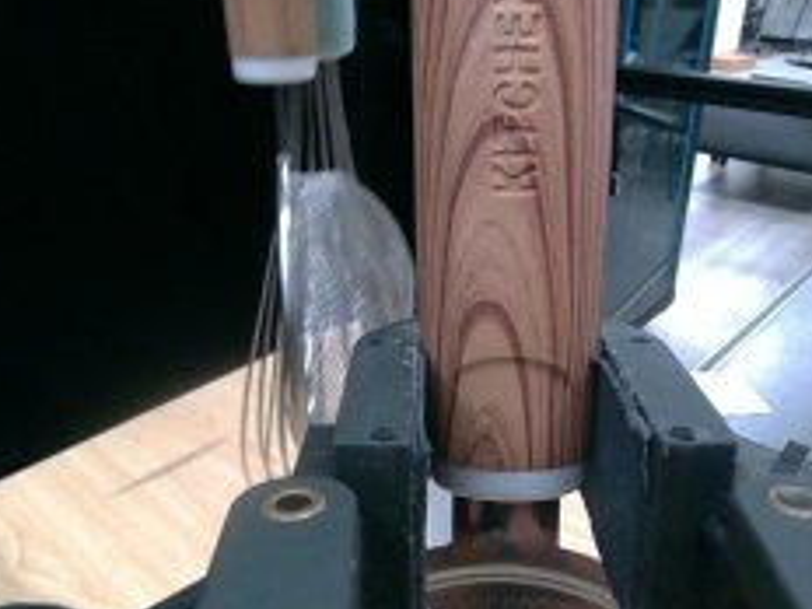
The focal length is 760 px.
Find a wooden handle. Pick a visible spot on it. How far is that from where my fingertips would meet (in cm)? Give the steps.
Where the fingertips would meet: at (519, 422), depth: about 11.2 cm
Wooden handle: at (516, 208), depth: about 9.1 cm
Forward = object depth - fingertip depth = 9.1 - 11.2 = -2.1 cm
Right of the fingertips: about -0.2 cm
Down from the fingertips: about -2.7 cm
Total distance = sqrt(forward^2 + right^2 + down^2) = sqrt((-2.1)^2 + (-0.2)^2 + (-2.7)^2) = 3.4 cm
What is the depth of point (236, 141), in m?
1.300
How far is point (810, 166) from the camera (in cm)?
294.0
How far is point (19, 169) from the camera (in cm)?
105.9
